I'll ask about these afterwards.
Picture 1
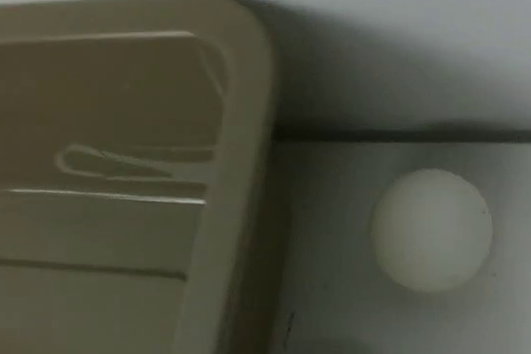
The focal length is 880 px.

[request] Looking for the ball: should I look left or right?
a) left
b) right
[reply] b
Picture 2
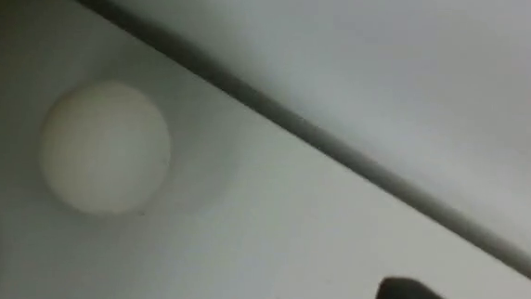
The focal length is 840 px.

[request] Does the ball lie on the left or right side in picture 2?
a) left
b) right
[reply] a
